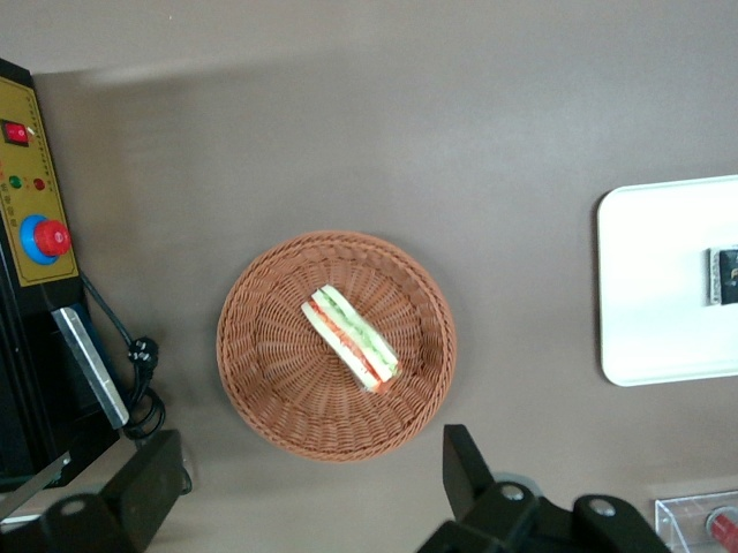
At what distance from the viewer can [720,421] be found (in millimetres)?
614

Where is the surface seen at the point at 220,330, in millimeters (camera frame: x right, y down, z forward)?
(-187, 59, 553)

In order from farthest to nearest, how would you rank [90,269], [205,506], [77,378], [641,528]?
1. [205,506]
2. [90,269]
3. [77,378]
4. [641,528]

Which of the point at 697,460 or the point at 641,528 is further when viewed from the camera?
the point at 697,460

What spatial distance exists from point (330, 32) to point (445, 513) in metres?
0.664

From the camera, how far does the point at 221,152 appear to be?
57.2cm

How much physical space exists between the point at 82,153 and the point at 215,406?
0.374 m

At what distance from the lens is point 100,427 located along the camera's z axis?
1.869ft

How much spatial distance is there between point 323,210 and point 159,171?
217 millimetres

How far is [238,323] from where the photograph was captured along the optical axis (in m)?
0.564

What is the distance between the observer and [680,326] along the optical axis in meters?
0.595

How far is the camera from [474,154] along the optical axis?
22.47 inches

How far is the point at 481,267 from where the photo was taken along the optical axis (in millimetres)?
589

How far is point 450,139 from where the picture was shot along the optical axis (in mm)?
568

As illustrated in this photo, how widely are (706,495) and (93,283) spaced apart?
89.5 centimetres

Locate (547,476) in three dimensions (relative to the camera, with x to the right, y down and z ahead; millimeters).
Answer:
(246, 273, 627)

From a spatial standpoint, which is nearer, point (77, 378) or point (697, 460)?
point (77, 378)

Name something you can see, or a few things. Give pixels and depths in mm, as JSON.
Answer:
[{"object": "basket", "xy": [277, 392], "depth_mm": 596}]
